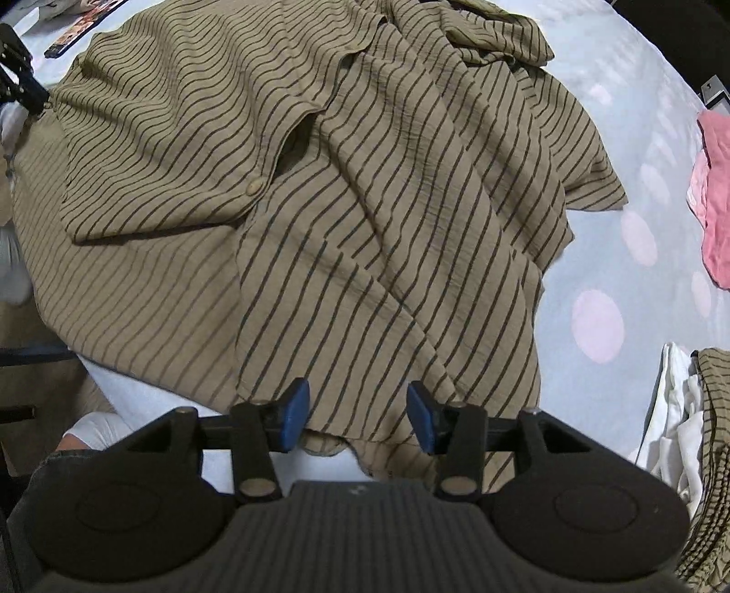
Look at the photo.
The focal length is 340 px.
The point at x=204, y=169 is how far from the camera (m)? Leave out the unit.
0.179
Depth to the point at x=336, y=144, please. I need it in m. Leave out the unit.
0.186
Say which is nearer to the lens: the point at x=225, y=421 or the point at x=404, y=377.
point at x=225, y=421
